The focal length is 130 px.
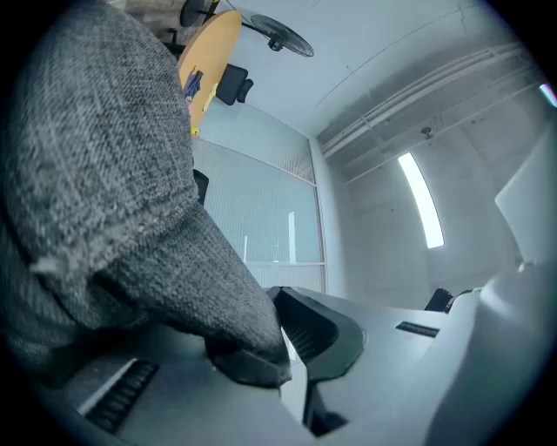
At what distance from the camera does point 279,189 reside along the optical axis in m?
1.470

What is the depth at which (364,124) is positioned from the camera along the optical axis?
1611mm

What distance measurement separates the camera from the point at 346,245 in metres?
1.975

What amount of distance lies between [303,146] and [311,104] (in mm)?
753

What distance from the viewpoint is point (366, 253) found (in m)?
2.088

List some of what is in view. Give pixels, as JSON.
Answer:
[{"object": "grey woven bag", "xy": [114, 173]}]

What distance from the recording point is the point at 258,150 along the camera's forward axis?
1423 millimetres

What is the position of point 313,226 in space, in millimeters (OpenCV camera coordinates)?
(447, 51, 1655)

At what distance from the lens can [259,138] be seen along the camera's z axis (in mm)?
1486

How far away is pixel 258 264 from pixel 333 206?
1.533 m

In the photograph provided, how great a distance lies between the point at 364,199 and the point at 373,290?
1682mm

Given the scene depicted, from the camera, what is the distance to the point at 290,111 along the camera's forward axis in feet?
5.830

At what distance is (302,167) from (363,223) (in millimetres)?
1559

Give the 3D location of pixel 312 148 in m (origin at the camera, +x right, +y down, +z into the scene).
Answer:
(0.591, -1.322, 2.141)

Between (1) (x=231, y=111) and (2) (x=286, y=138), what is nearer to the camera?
(1) (x=231, y=111)

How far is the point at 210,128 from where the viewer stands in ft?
3.684

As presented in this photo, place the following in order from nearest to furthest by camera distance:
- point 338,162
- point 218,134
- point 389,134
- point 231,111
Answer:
point 218,134
point 231,111
point 389,134
point 338,162

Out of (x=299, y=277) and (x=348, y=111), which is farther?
(x=348, y=111)
